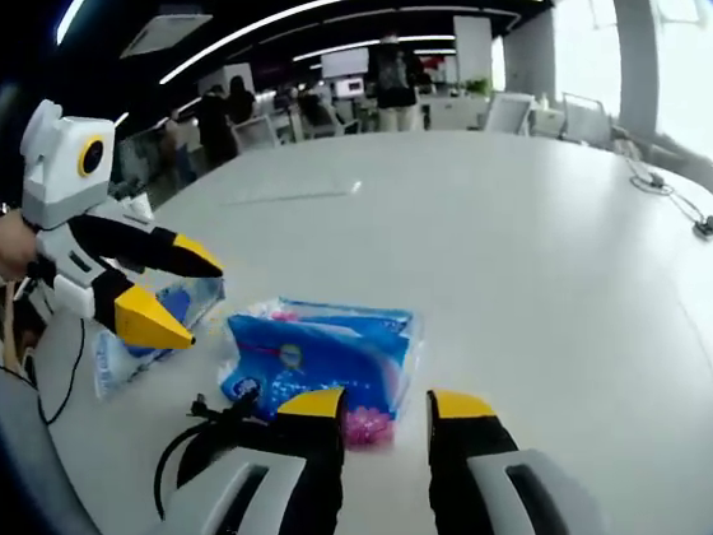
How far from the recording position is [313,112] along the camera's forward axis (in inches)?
101.53

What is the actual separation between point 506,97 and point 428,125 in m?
1.592

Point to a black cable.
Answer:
[163,460]

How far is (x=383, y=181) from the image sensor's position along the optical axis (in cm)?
46.4

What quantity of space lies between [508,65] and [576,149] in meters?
4.997

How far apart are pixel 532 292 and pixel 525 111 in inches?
64.97

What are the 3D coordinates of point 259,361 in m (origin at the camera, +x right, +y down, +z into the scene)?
(-0.074, 0.069, 0.183)

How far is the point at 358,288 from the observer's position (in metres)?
0.248

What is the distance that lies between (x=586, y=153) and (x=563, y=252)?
0.711 meters

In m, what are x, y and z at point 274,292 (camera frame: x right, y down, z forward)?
(-0.083, 0.025, 0.263)

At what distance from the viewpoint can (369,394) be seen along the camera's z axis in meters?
0.147

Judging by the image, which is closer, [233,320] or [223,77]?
[233,320]

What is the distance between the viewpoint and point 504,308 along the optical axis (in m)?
0.195

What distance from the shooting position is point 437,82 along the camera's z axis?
408.9 centimetres

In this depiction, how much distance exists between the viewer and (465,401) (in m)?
0.083

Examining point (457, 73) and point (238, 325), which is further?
point (457, 73)

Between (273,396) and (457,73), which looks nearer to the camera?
(273,396)

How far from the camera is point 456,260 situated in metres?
0.255
